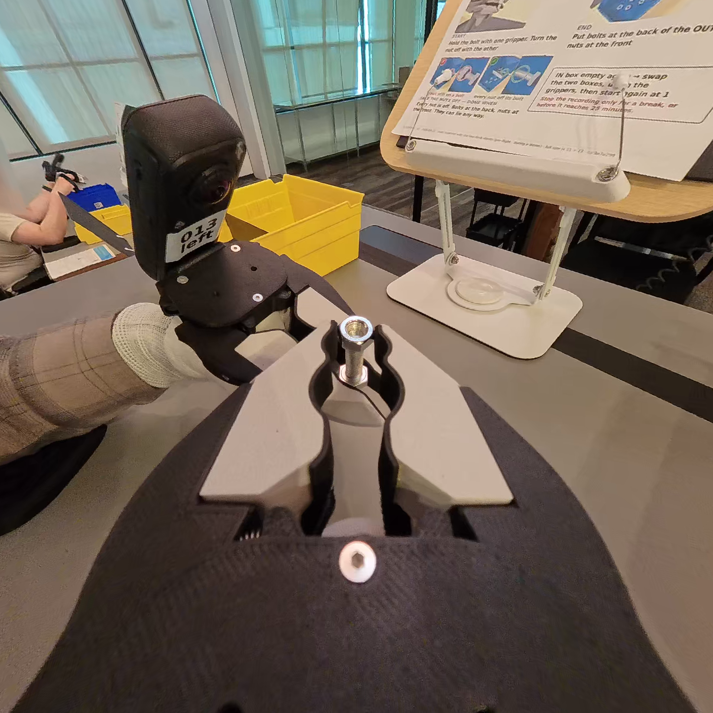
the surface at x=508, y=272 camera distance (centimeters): 45.6
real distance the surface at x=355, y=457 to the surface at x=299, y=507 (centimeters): 20.3
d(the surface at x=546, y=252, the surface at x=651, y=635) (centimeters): 290.9
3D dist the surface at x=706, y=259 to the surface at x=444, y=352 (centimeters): 272.5
